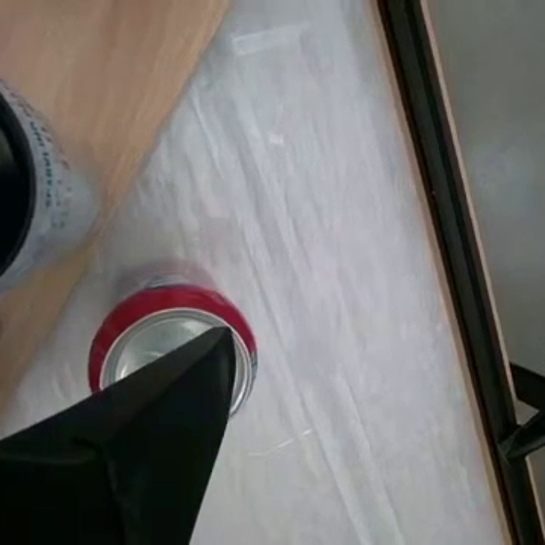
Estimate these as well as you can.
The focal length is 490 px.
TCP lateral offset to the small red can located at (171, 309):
7.6 centimetres to the left
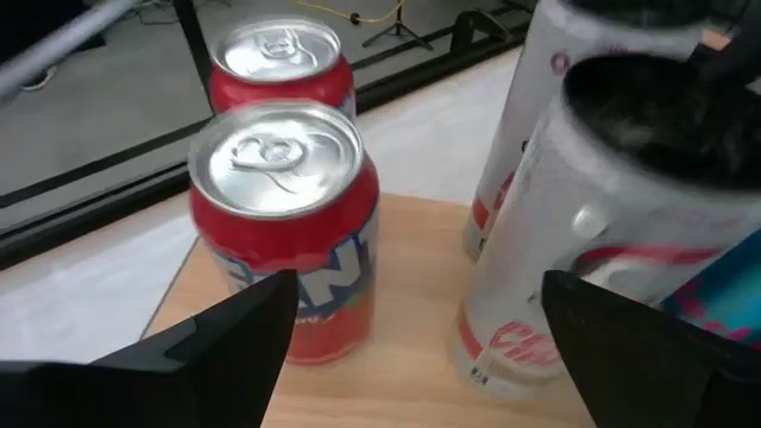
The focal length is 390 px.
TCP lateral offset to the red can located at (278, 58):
5.5 centimetres to the left
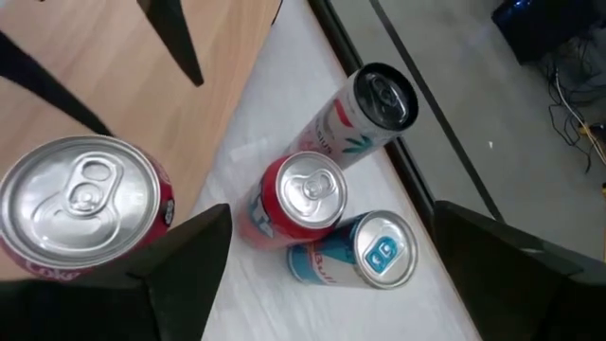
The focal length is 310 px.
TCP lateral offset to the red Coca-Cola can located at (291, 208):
1.8 centimetres to the left
